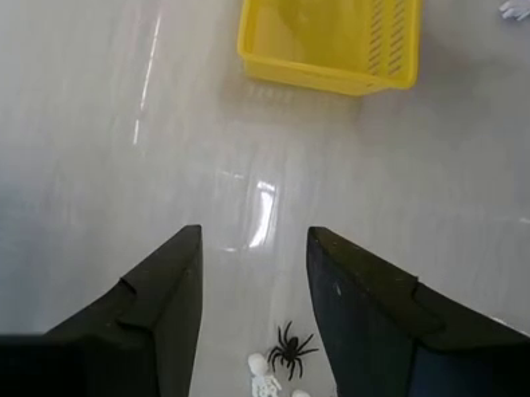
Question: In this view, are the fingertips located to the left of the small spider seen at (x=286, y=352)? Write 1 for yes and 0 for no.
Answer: 1

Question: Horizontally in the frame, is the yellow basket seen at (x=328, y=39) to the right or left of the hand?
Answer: Right

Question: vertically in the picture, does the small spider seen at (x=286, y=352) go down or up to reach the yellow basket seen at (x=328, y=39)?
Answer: Up

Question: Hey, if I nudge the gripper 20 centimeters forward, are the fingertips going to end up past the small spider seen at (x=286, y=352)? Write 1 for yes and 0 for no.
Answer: 1

